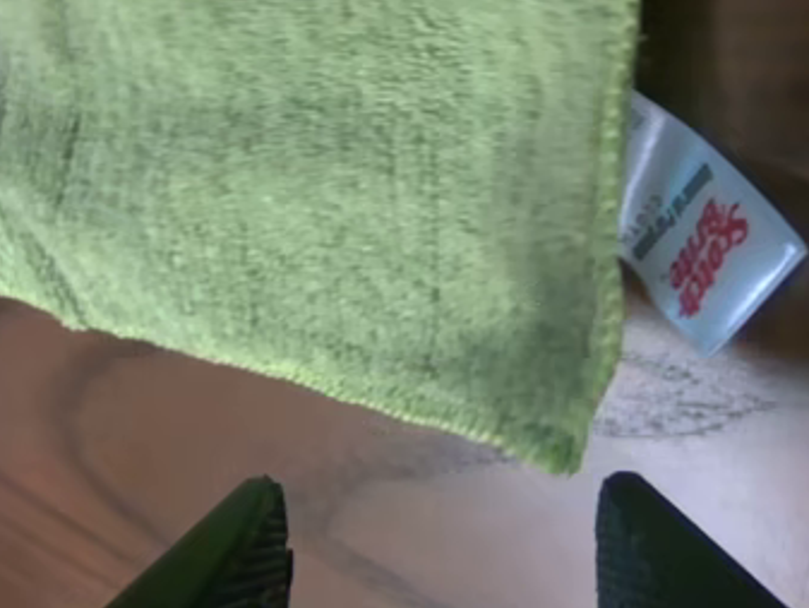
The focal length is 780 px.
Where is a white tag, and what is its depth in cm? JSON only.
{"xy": [714, 248], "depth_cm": 10.5}
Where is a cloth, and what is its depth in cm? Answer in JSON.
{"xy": [195, 63], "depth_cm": 15.0}
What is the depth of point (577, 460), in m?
0.118
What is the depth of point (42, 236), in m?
0.184
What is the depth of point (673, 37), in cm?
10.5
